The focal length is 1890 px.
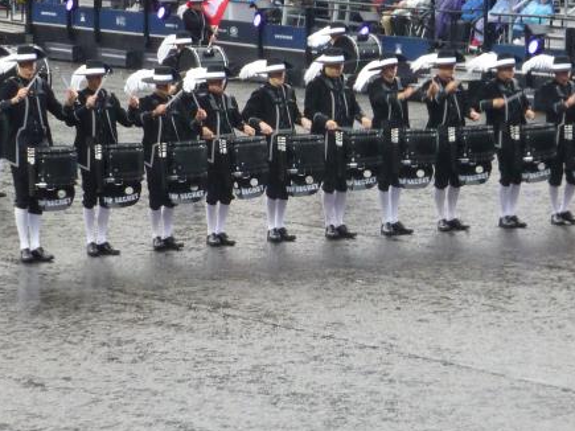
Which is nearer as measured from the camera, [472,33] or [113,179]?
[113,179]

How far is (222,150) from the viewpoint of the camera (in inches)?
678

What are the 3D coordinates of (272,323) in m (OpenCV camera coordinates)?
(-0.11, 0.81, 14.21)

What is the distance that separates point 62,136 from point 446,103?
7353 millimetres

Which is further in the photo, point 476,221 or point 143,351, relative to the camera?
point 476,221

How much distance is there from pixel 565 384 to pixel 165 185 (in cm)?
565

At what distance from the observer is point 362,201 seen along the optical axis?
66.6ft

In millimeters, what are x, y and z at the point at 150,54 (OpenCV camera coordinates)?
(-2331, -2724, 32109)

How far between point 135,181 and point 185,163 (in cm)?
49

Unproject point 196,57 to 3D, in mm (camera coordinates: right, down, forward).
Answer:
(-1000, -1733, 20754)

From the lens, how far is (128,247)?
17394 millimetres

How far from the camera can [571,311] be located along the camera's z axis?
47.5ft

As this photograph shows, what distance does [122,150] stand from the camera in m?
16.8

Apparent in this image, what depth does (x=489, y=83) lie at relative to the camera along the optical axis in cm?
1868

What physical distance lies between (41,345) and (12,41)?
2164cm

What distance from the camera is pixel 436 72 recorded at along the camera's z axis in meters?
18.6

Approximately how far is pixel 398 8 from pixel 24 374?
17581 millimetres

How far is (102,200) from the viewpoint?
660 inches

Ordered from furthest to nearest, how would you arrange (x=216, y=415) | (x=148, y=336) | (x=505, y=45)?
(x=505, y=45) → (x=148, y=336) → (x=216, y=415)

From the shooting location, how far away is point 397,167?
709 inches

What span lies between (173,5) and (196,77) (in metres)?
15.5

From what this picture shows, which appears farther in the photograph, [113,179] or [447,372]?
[113,179]

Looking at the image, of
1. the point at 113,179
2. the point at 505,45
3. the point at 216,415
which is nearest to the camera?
the point at 216,415
